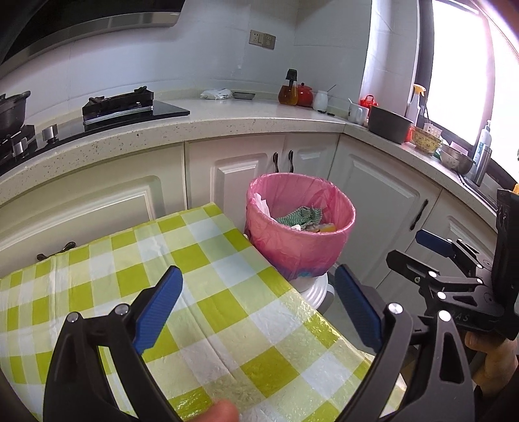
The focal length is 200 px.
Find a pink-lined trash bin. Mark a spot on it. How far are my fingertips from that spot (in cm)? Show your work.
Where the fingertips would meet: pixel (258, 266), depth ≈ 13.1 cm
Pink-lined trash bin: pixel (298, 254), depth ≈ 34.3 cm
Forward = object depth - fingertip depth = 34.3 - 13.1 = 21.2 cm
Right of the fingertips ≈ 7.0 cm
Down from the fingertips ≈ 3.6 cm
Straight-line distance = sqrt(forward^2 + right^2 + down^2) = sqrt(21.2^2 + 7.0^2 + 3.6^2) = 22.6 cm
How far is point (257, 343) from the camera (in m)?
0.23
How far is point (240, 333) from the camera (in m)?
0.24
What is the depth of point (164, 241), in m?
0.35
